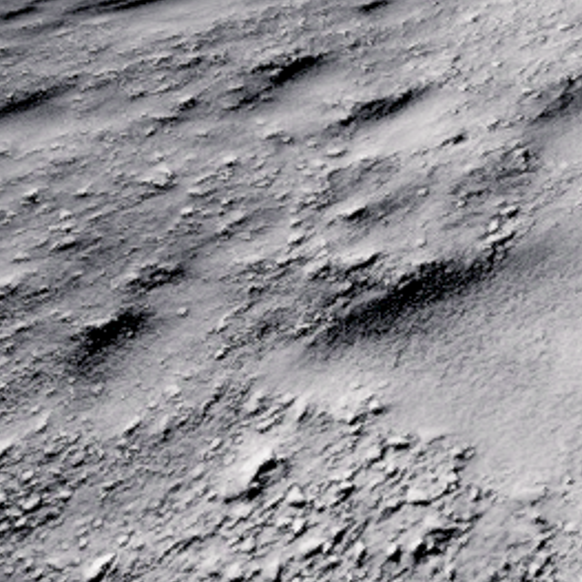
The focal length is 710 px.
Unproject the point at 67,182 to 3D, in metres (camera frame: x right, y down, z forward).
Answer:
(-1.38, -0.70, 4.42)

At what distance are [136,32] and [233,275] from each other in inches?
161

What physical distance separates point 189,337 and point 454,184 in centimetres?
150

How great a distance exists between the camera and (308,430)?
2627 millimetres

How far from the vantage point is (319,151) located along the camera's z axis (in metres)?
4.20

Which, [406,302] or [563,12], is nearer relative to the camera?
[406,302]

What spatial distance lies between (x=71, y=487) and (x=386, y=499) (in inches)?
45.3

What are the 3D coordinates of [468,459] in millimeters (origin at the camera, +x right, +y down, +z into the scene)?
(562, 505, 2327)

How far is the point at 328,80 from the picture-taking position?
493 centimetres

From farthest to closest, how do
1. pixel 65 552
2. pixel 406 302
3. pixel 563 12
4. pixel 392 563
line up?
pixel 563 12
pixel 406 302
pixel 65 552
pixel 392 563

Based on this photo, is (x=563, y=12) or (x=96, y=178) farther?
(x=563, y=12)

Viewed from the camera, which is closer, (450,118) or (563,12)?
(450,118)

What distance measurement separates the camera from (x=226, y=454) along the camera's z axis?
267 cm

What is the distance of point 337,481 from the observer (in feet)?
7.97

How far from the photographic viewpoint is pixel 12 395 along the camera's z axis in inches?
124

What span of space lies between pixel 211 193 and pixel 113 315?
994mm

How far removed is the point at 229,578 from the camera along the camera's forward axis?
7.55ft

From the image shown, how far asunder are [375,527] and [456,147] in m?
2.23

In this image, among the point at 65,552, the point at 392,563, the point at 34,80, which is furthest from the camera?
the point at 34,80

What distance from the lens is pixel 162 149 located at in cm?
455

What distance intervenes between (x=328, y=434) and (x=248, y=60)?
3.73m

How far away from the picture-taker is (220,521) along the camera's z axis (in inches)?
97.1

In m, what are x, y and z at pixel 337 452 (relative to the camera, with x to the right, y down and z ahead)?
(0.16, 0.52, 2.51)
